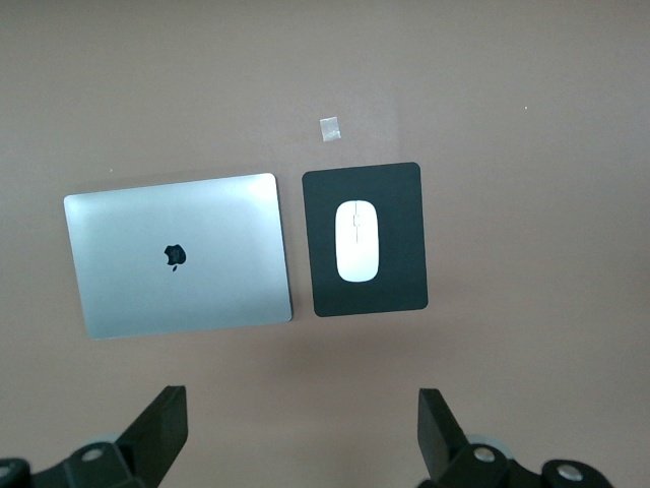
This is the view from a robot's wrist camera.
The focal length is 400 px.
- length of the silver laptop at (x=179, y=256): 30.4 cm
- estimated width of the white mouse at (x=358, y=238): 6.0 cm
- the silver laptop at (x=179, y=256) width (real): 20.9 cm
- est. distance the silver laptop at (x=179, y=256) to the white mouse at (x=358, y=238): 25.3 cm
